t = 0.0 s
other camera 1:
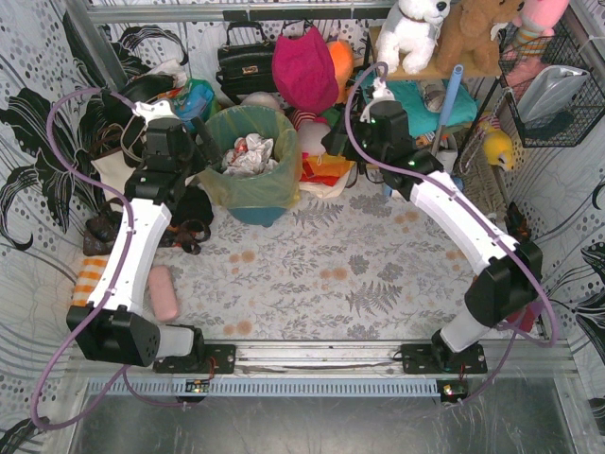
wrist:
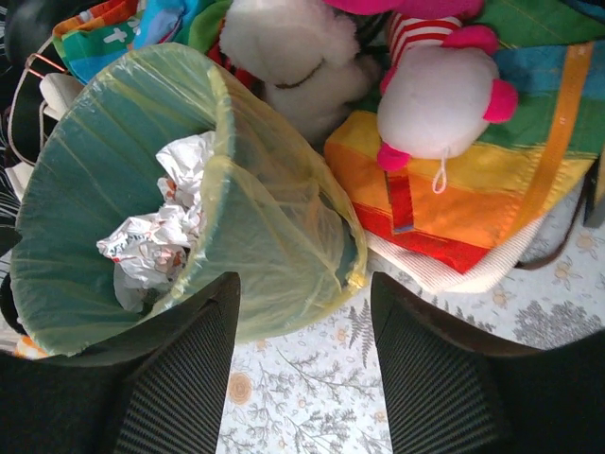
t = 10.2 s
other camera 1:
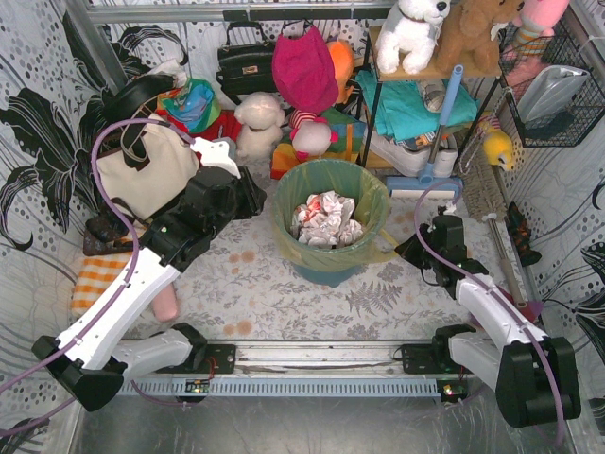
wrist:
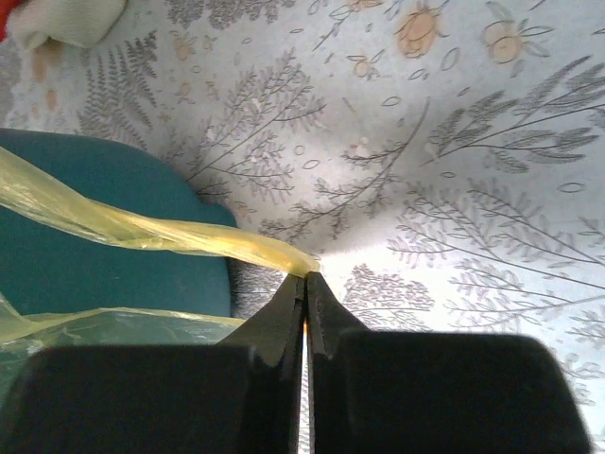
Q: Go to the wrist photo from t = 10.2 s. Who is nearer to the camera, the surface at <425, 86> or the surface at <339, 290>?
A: It looks like the surface at <425, 86> is nearer.
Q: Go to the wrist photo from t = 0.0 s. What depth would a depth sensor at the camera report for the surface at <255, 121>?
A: 0.251 m, roughly.
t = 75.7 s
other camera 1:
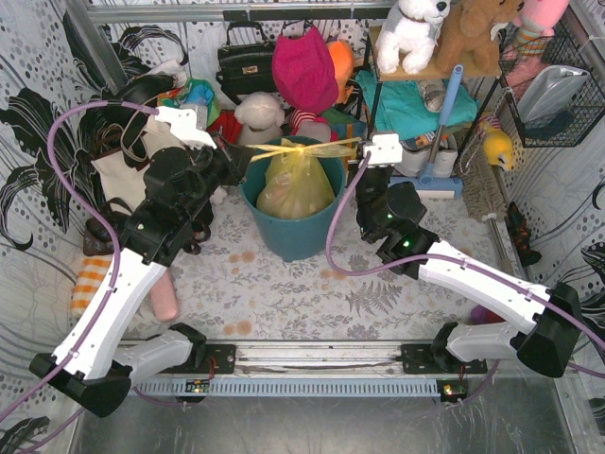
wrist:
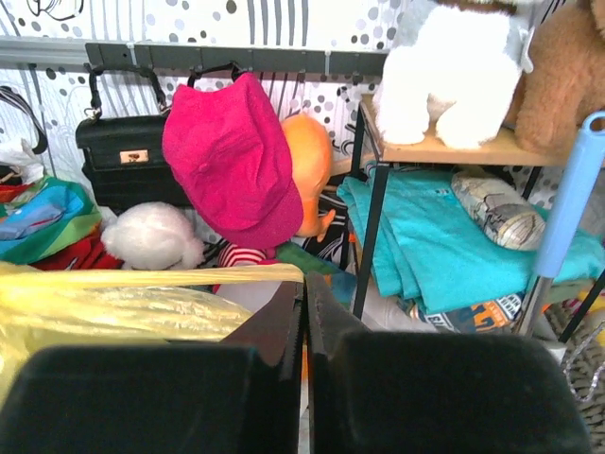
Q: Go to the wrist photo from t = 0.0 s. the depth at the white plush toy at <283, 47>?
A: The white plush toy at <283, 47> sits about 0.363 m away.
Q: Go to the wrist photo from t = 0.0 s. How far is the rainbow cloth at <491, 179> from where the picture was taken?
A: Maybe 0.358 m.
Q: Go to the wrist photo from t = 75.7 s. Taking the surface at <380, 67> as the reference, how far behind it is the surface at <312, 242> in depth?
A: Depth difference is 0.196 m.
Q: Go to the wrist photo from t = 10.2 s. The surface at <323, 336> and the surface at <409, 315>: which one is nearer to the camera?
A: I'd say the surface at <323, 336>.
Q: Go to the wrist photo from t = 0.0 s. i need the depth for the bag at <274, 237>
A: Somewhere near 0.244 m.
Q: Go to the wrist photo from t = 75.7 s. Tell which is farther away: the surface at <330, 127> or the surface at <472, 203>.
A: It's the surface at <330, 127>.
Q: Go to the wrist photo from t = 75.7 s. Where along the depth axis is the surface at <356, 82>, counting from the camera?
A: Looks like 0.536 m.
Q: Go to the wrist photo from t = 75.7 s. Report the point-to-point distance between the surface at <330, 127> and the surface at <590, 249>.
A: Approximately 0.379 m.
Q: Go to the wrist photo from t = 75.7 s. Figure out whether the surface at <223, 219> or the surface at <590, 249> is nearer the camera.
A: The surface at <590, 249> is in front.
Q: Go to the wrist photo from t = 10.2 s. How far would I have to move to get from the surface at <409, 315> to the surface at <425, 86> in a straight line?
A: About 0.112 m apart.
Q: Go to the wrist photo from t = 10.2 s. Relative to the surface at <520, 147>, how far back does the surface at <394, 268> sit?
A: About 0.041 m.
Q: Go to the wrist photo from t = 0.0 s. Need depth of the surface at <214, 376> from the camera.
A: It's roughly 0.108 m from the lens.
